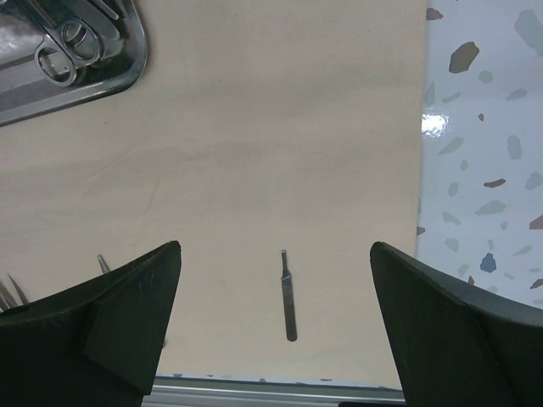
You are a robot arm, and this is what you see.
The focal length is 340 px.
What's the camera depth reading for pixel 19,214? [centimeters] Answer in a sentence.
The distance from the camera to pixel 19,214 is 31.5 cm.
From the camera's point of view, is pixel 352,184 or pixel 344,316 farther away? Answer in a sentence.
From the camera's viewpoint, the farther of pixel 344,316 and pixel 352,184 is pixel 344,316.
How far is pixel 154,141 from where the picture was taken? [centimeters] Answer in a sentence.
Looking through the camera, pixel 154,141 is about 25.8 cm away.
How far does the camera sit from pixel 315,118? [centimeters] Answer in a sentence.
Pixel 315,118 sits 23.4 cm from the camera.
What depth does the camera see pixel 450,128 at? [centimeters] Answer in a sentence.
The distance between the camera and pixel 450,128 comes out to 22.8 cm.
